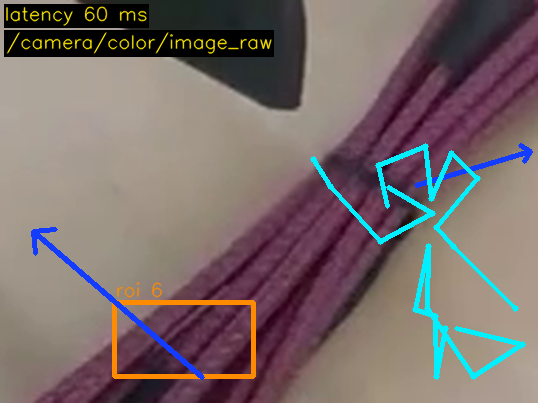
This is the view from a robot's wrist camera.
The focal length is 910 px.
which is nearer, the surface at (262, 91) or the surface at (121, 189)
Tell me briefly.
The surface at (262, 91) is in front.

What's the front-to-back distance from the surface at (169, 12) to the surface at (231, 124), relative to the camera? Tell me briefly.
Roughly 7.6cm.

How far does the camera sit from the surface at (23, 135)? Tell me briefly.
Looks like 16.4cm.

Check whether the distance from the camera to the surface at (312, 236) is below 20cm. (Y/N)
Y.

